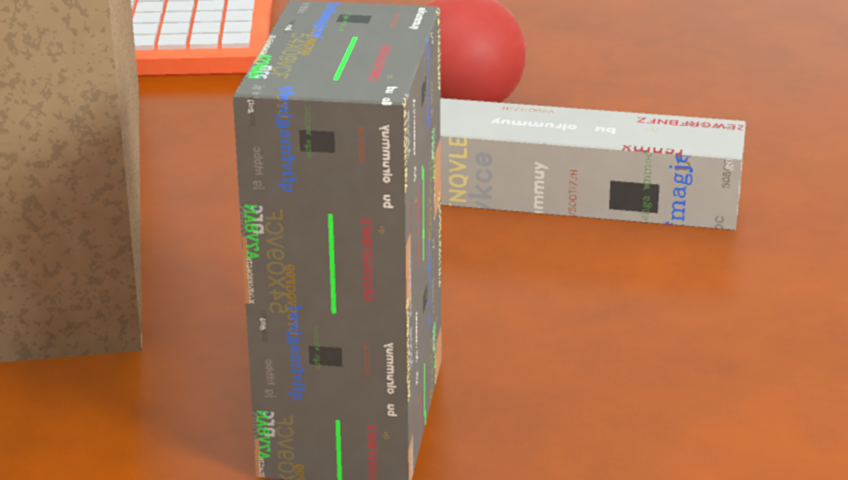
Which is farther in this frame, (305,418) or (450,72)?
(450,72)

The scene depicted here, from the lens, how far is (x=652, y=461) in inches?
28.53

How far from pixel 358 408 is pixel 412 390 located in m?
0.023

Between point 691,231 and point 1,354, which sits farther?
point 691,231

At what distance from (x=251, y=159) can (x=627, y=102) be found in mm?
432

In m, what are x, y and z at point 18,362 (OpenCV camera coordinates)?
(-0.178, 0.054, 0.794)

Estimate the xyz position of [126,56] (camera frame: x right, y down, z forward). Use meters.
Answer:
(-0.146, -0.090, 0.888)

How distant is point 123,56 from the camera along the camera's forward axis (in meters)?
0.845

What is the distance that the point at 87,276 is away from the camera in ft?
2.564

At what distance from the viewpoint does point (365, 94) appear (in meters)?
0.638

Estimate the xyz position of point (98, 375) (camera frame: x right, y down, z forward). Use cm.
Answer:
(-14.1, 5.9, 78.5)

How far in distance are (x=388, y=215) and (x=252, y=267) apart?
0.188ft

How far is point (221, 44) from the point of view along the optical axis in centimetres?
108.6

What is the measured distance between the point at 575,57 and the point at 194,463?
46.3cm

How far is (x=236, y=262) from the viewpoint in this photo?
87.4 cm

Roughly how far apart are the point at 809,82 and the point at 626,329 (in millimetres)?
312

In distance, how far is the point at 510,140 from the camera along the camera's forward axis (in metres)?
0.901

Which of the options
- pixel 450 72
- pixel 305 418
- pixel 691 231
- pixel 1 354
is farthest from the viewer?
pixel 450 72

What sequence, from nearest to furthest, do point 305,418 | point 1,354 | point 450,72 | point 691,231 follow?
point 305,418 < point 1,354 < point 691,231 < point 450,72

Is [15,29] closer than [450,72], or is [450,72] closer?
[15,29]

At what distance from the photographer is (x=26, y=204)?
29.98 inches

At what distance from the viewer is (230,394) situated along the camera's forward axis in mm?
770

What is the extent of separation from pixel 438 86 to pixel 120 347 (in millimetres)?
193
